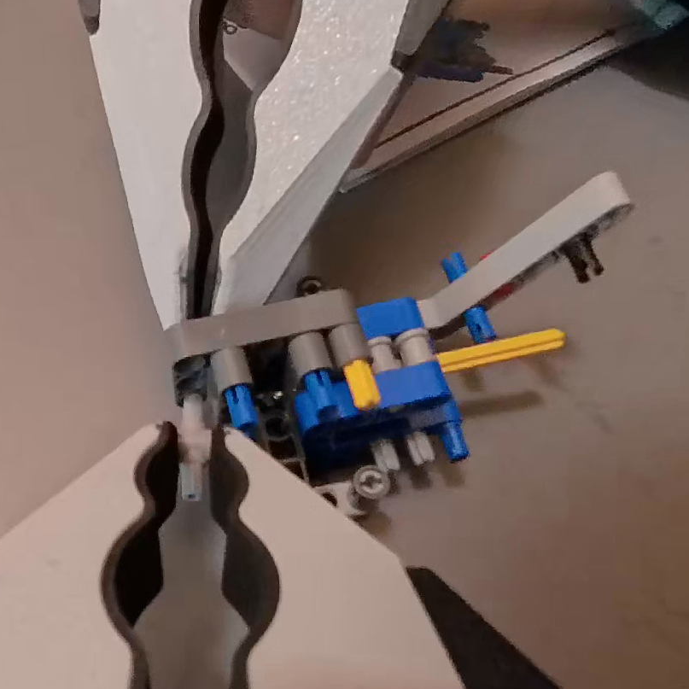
| point (464, 202) depth (from camera) | 23 centimetres |
| depth reading for point (673, 435) | 20 centimetres |
| point (557, 107) depth | 26 centimetres |
| point (340, 585) compared to point (184, 545), nearer | point (340, 585) |
